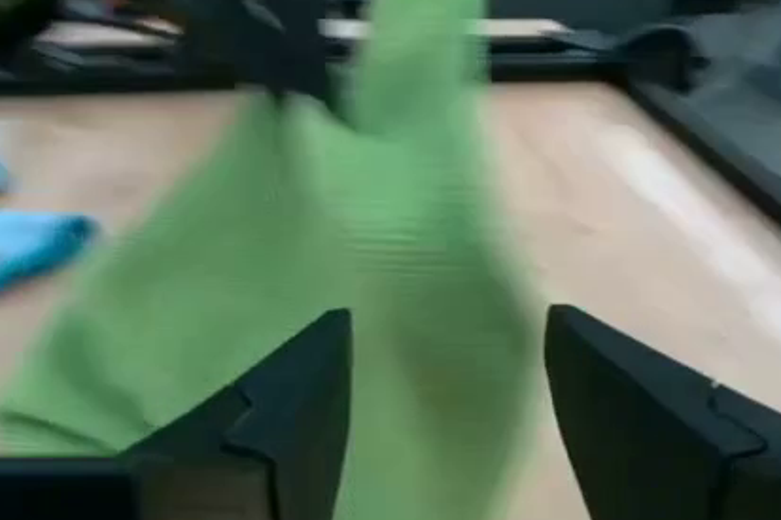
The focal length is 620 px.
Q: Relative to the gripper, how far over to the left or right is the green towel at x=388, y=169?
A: 0.011 metres to the left or so.
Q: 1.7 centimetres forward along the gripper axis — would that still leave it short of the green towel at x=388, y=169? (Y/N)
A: Y.
